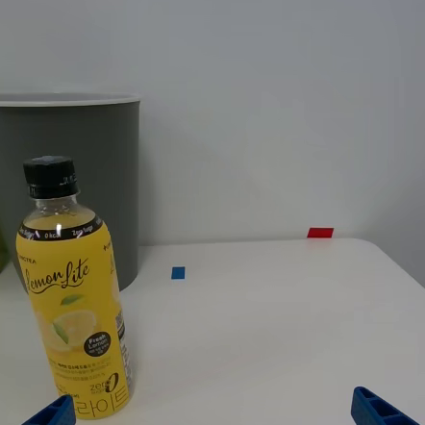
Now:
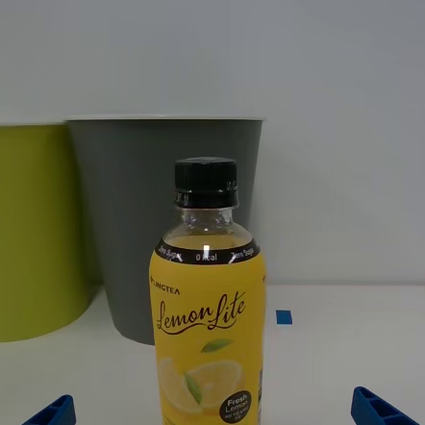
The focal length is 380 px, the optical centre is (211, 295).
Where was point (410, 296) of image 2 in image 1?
[290, 249]
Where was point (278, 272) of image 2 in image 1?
[178, 232]
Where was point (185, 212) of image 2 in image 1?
[37, 201]
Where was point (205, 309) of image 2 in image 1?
[57, 273]
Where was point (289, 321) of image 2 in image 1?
[182, 276]
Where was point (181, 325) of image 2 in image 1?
[42, 286]
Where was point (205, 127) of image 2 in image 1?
[77, 112]
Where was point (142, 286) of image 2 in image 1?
hidden
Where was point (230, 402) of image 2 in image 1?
[91, 340]
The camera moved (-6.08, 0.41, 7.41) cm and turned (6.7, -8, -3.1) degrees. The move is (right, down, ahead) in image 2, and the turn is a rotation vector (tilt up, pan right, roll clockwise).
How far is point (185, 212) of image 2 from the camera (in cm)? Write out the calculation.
Same point in image 1: (37, 201)
Lens distortion: small
Without the rotation = (37, 201) rotated by (-6.7, 8, 3.1) degrees = (104, 243)
Parallax in x = 104 - 185 = -81 px
Pixels from centre = 104 - 211 = -107 px
Depth = (focal length × move right - pixels from centre × move ahead) / parallax = (380 × (-6.08) - (-107) × 7.41) / (-81) = (-2310.4 - (-792.87)) / (-81) = -1517.53 / (-81) = 18.7 cm
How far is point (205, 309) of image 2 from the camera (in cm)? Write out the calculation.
Same point in image 1: (57, 273)
Lens distortion: small
Without the rotation = (57, 273) rotated by (-6.7, 8, 3.1) degrees = (116, 311)
Parallax in x = 116 - 205 = -89 px
Pixels from centre = 116 - 211 = -95 px
Depth = (focal length × move right - pixels from centre × move ahead) / parallax = (380 × (-6.08) - (-95) × 7.41) / (-89) = (-2310.4 - (-703.95)) / (-89) = -1606.45 / (-89) = 18.1 cm
